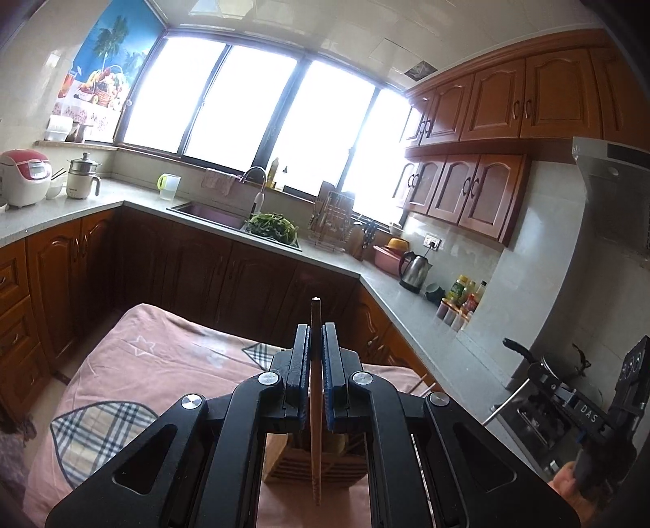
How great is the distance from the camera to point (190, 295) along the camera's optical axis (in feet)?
4.28

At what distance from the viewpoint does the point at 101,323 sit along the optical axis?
1.06 meters

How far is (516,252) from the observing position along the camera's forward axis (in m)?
0.76

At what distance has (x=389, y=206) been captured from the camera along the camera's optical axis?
2.06 metres

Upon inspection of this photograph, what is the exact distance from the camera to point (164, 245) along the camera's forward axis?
118.2 centimetres

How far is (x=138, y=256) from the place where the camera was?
1.17 m

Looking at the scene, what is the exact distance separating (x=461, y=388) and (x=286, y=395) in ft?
2.40

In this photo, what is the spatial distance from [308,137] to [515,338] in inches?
74.37

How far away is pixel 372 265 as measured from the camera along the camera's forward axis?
1.77m

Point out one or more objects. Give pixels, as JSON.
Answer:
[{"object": "brown wooden chopstick", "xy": [315, 427]}]

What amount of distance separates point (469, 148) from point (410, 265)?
2.633 feet

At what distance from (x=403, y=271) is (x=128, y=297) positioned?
175.5cm

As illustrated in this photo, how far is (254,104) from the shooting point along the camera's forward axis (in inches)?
65.38

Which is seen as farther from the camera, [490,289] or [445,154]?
[445,154]

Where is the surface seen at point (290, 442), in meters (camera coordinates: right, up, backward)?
(-0.025, -0.198, -0.231)

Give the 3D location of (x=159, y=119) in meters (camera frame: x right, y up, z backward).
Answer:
(-1.283, 1.228, -1.536)

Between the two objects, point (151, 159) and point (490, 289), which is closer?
point (490, 289)
